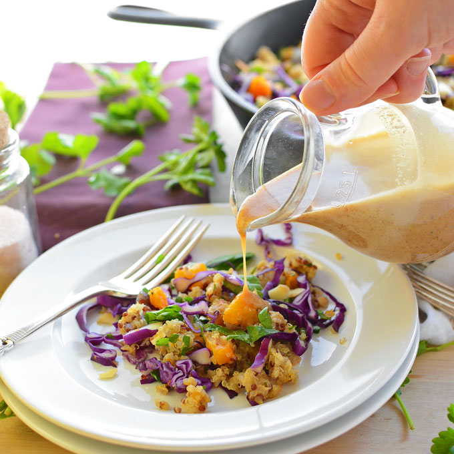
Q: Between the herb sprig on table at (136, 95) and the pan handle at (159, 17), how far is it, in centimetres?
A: 12.4
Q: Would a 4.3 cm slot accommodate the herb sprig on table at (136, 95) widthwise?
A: No
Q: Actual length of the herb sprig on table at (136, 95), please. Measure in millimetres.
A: 181
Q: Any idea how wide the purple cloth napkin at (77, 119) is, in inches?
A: 7.1
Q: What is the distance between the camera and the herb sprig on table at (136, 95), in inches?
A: 43.2
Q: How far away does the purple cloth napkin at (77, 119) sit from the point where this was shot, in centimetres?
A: 104.4
